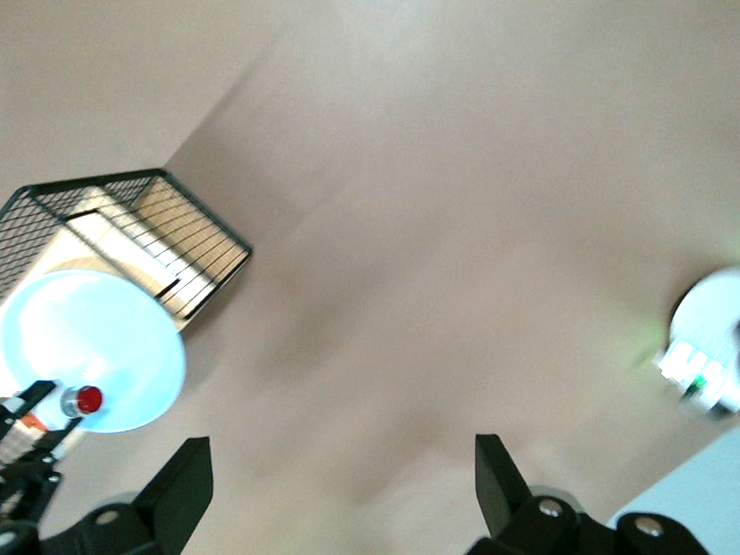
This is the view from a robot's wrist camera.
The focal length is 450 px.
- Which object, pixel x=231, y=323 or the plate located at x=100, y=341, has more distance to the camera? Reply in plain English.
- Pixel x=231, y=323 is farther.
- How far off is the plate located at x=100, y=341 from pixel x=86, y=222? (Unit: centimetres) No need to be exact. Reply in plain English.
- They're about 13 cm apart.
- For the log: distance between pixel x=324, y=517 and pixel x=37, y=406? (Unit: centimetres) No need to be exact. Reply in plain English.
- About 50 cm.
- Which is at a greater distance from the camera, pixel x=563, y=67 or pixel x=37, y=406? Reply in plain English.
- Pixel x=563, y=67.
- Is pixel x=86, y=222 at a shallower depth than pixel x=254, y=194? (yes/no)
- yes
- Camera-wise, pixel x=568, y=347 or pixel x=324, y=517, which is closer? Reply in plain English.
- It looks like pixel x=568, y=347 is nearer.
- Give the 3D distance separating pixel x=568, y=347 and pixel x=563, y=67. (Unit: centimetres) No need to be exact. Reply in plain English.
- Best guess: 39 cm.
